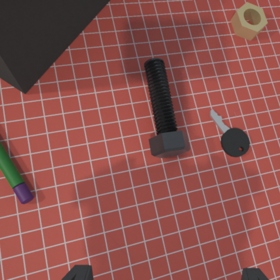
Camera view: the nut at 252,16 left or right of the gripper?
Right.
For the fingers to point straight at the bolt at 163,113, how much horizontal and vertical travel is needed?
Left: 6 mm; up: 7 mm.
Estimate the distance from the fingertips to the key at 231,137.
Approximately 151 mm.
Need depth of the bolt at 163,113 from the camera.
Approximately 209 mm.
